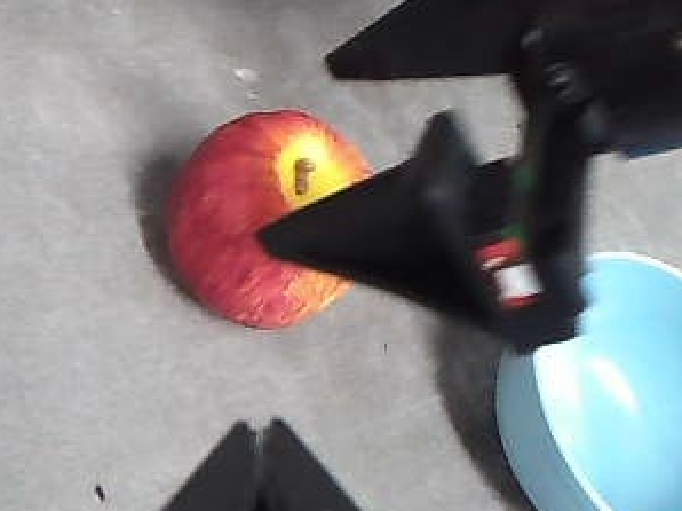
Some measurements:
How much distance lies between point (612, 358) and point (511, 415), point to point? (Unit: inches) Somewhere around 3.3 in.
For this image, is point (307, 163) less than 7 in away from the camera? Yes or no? No
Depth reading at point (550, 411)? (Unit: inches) Close to 14.1 in.
